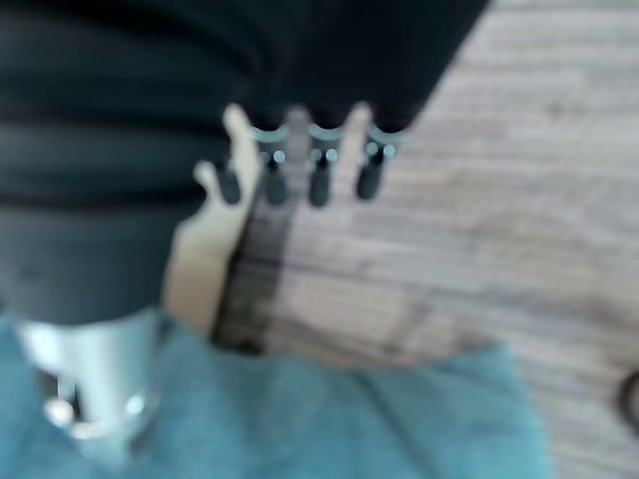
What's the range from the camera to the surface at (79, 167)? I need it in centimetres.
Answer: The camera is 5.5 centimetres from the surface at (79, 167).
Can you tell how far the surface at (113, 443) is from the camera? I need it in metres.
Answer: 0.142 metres.
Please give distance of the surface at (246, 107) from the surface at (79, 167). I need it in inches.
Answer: Best guess: 2.0 inches.
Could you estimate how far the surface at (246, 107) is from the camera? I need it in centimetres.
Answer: Close to 9.3 centimetres.
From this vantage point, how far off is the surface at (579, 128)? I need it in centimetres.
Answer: Roughly 26.5 centimetres from the viewpoint.
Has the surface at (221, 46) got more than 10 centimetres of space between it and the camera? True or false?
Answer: False.
